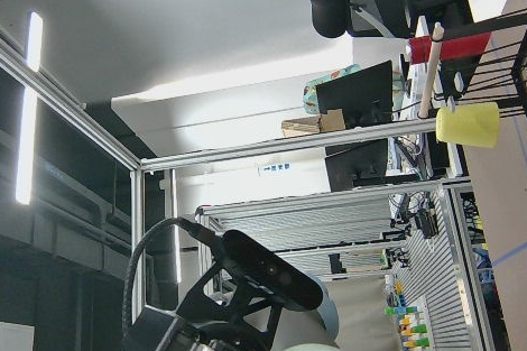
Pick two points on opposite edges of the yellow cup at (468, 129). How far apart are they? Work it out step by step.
Real size ≈ 6.6 cm
Opposite edges: (468, 104), (468, 145)
Size in pixels = 145 - 104 = 41 px
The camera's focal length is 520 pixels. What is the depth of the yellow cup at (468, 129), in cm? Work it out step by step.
Distance = focal length × real size / size in pixels = 520 × 6.6 / 41 = 83.7 cm
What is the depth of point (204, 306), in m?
0.38
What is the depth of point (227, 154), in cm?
154.5
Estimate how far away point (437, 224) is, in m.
2.03
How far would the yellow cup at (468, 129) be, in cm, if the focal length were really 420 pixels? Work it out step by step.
Distance = focal length × real size / size in pixels = 420 × 6.6 / 41 = 67.6 cm
